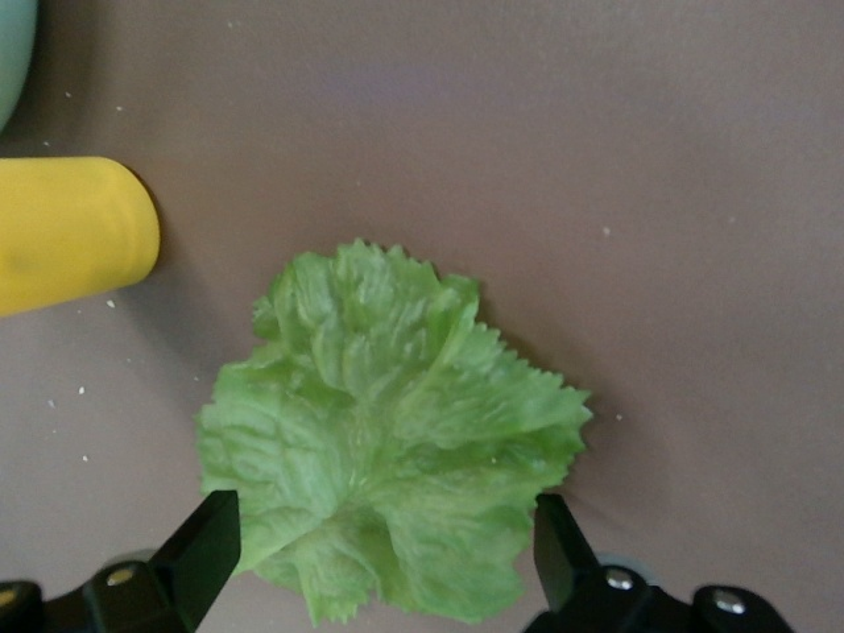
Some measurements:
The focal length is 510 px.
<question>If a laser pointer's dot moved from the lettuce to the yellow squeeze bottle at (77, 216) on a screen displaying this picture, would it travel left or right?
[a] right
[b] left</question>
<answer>b</answer>
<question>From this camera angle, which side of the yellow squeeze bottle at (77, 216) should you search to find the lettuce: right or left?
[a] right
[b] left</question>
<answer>a</answer>
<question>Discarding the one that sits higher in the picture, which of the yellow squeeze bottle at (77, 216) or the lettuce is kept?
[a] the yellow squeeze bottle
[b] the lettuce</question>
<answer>b</answer>
